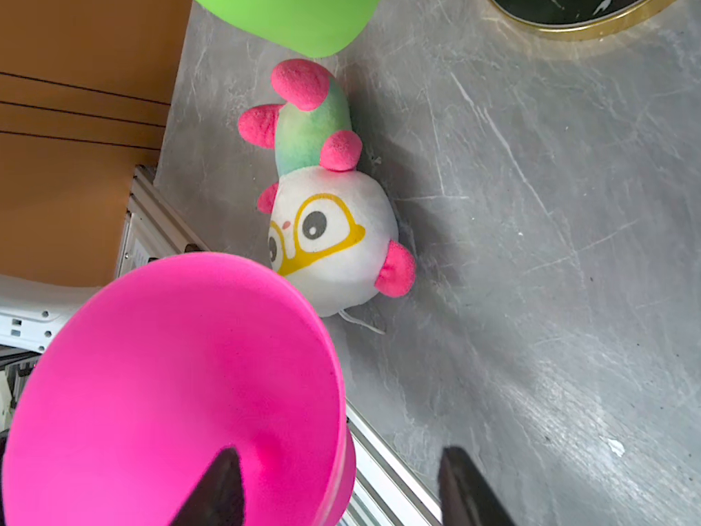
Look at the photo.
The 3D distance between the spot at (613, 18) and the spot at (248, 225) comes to 39.7 centimeters.
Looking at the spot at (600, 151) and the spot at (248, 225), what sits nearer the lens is the spot at (600, 151).
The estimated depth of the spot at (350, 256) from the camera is 33.8 centimeters.
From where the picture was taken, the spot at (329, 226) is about 33.9 centimeters away.
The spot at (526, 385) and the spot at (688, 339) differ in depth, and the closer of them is the spot at (688, 339).
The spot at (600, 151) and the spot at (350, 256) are 17.3 centimeters apart.
